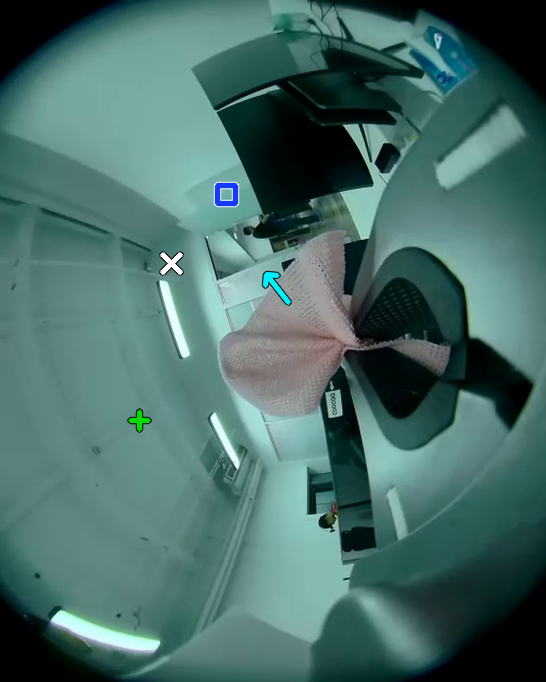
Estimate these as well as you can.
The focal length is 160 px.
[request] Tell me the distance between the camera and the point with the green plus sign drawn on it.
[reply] 183 centimetres
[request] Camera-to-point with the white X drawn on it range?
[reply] 273 centimetres
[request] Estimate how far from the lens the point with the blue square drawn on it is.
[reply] 164 centimetres
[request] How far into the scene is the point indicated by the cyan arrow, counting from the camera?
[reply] 250 centimetres
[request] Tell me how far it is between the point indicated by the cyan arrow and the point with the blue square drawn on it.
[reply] 130 centimetres
